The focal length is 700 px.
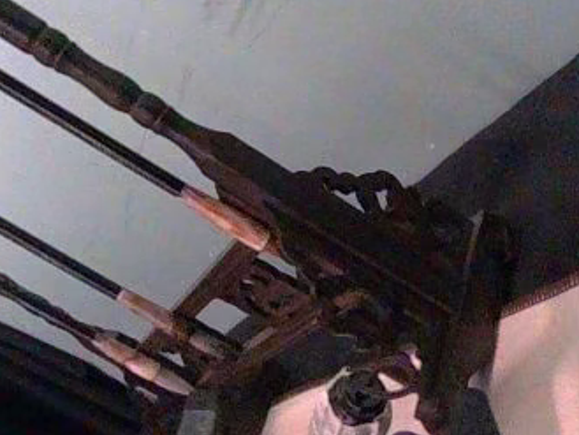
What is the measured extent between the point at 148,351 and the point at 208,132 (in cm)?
22.3

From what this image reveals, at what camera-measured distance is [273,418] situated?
19.03 inches

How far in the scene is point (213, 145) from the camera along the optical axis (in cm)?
25.5

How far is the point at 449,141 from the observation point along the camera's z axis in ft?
1.456

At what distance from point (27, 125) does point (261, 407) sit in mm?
325

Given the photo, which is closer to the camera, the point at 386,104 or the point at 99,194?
the point at 386,104

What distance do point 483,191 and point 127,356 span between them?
238 millimetres

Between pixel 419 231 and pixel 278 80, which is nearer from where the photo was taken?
pixel 419 231

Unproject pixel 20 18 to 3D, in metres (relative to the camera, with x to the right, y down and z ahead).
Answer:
(-0.094, -0.070, 0.241)

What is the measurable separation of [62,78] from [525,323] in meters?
0.413

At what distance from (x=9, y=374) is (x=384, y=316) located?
0.972 meters

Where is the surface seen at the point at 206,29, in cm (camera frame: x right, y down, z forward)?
(-5.3, -12.1, 44.3)

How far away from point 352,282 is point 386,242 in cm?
2.4

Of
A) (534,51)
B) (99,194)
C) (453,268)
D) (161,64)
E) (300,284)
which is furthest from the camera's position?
(99,194)

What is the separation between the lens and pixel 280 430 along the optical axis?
460 millimetres

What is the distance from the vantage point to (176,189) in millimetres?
265

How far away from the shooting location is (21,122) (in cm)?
61.3

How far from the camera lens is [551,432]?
22.1 cm

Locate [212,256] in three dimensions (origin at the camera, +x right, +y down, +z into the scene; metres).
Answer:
(-0.075, 0.038, 0.682)

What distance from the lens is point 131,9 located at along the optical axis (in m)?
0.453

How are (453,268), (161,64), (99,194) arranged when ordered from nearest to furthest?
(453,268) < (161,64) < (99,194)

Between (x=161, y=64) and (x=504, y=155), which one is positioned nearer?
(x=504, y=155)

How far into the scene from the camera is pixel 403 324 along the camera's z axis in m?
0.263
